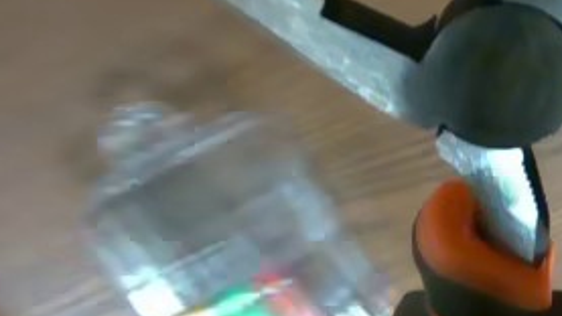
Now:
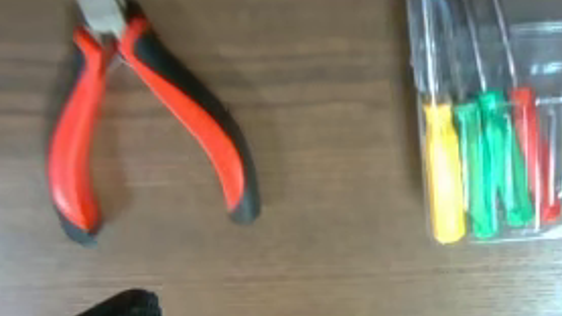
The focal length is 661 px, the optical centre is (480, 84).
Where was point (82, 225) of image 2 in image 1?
out of view
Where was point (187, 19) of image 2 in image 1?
out of view
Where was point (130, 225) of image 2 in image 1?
out of view
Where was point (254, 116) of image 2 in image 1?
out of view
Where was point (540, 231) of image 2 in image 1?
out of view
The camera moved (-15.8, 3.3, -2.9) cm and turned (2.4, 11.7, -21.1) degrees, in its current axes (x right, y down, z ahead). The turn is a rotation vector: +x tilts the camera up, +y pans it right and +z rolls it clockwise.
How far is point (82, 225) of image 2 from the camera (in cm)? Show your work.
Same point in image 1: out of view, so can't triangulate
Depth by eye ≈ 23.8 cm
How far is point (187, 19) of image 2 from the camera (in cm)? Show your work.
Same point in image 1: out of view, so can't triangulate
Depth by eye ≈ 23.0 cm
